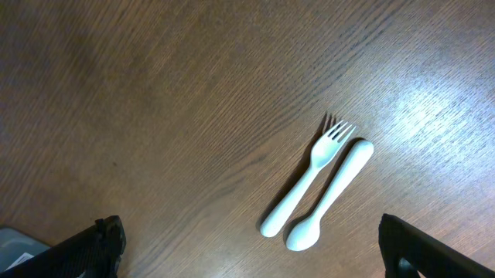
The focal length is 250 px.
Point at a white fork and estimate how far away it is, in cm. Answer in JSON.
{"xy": [327, 146], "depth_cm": 25.4}
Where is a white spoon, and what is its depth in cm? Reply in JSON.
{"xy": [305, 232], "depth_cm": 29.1}
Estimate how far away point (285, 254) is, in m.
0.312
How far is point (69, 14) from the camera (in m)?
0.217
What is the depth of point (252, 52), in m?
0.228
